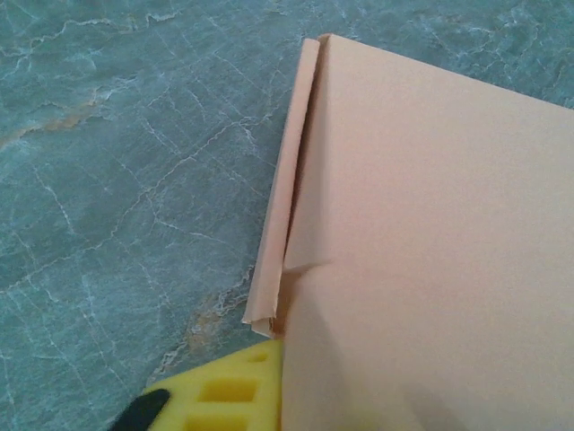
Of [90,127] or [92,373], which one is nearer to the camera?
[92,373]

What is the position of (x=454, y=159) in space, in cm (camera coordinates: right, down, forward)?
(5.2, -1.7, 10.6)

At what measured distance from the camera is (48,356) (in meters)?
0.12

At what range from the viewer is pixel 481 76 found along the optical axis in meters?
0.20

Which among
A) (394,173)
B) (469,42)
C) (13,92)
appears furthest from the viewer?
(469,42)

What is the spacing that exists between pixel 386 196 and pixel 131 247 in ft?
0.31

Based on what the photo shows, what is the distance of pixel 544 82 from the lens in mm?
204

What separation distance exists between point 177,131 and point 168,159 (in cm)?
1.3

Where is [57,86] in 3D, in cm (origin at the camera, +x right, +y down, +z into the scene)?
(-9.4, -5.4, 14.5)

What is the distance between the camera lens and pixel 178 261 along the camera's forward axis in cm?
13.6

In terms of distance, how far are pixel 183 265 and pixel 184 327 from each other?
2.3 cm

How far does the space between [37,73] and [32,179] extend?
0.155ft

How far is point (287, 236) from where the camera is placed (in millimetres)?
92

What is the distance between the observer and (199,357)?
0.13m

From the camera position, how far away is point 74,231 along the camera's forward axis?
0.13m

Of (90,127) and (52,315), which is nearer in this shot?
(52,315)

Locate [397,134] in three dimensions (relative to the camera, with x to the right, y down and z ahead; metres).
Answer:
(0.034, -0.024, 0.104)

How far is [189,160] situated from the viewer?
148 mm

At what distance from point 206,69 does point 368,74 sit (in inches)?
3.17

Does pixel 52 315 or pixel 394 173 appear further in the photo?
pixel 52 315

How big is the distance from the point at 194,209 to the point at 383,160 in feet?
0.26

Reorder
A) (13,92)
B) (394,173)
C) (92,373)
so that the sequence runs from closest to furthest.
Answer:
(394,173), (92,373), (13,92)

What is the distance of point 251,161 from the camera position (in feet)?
0.50
